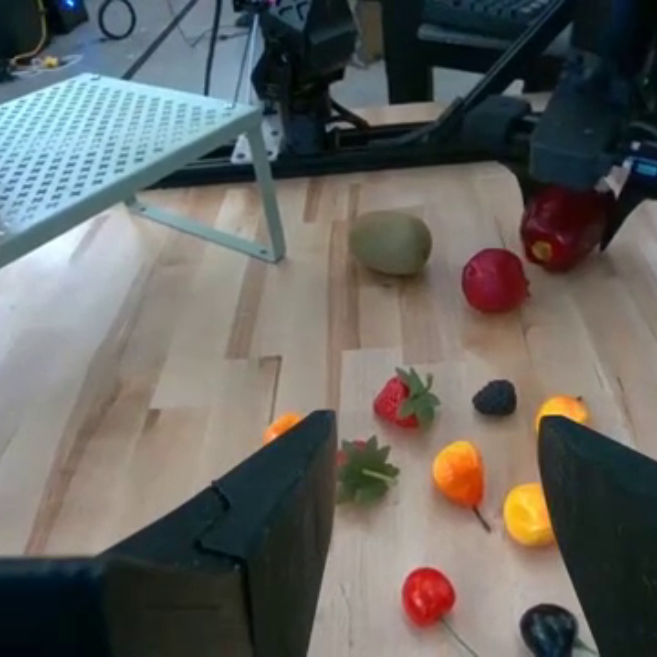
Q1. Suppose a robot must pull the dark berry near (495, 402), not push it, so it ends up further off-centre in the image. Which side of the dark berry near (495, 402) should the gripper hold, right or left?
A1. right

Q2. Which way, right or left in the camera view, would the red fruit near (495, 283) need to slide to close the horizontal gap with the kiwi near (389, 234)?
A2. left

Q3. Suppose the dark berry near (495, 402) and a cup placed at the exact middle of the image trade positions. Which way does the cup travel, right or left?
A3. right

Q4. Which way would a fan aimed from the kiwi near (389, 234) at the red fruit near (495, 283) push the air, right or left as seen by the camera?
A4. right

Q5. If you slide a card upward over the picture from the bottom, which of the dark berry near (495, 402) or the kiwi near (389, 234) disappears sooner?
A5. the dark berry

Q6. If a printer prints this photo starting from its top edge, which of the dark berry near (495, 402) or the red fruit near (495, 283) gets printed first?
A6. the red fruit

